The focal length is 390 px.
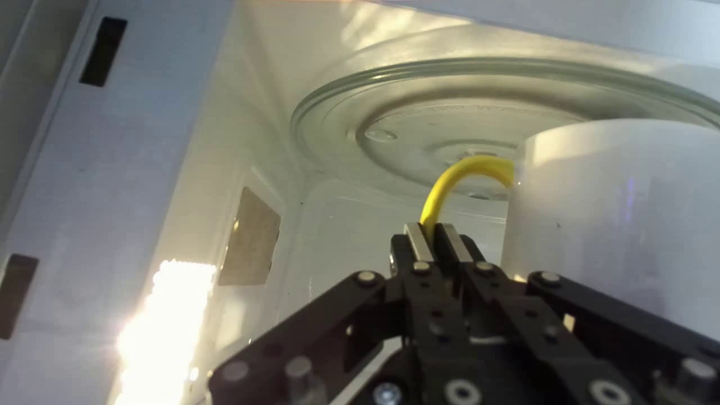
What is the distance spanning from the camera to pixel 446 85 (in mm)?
182

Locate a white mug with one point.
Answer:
(612, 225)

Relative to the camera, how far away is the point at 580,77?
0.149 meters

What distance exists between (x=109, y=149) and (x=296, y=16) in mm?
90

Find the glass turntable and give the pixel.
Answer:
(393, 126)

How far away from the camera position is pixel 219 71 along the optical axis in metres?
0.147

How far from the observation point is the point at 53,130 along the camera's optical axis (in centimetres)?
13.4

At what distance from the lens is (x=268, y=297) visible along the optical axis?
0.319 m

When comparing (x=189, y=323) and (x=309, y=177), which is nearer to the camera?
(x=189, y=323)

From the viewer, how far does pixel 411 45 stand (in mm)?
166

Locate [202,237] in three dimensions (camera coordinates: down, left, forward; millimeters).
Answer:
(15, 64, 164)

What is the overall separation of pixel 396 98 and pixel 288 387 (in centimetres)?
15.9

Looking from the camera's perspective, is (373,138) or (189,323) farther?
(373,138)

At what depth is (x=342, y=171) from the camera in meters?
0.341

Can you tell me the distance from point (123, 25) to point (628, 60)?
19.1cm

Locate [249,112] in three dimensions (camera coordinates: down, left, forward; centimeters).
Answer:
(-4.4, 5.2, 19.0)

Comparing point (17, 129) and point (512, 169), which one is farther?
point (512, 169)

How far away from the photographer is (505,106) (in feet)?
0.612

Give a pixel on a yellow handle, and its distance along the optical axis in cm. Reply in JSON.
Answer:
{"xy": [475, 163], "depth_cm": 18.0}

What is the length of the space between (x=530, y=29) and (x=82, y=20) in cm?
16.6
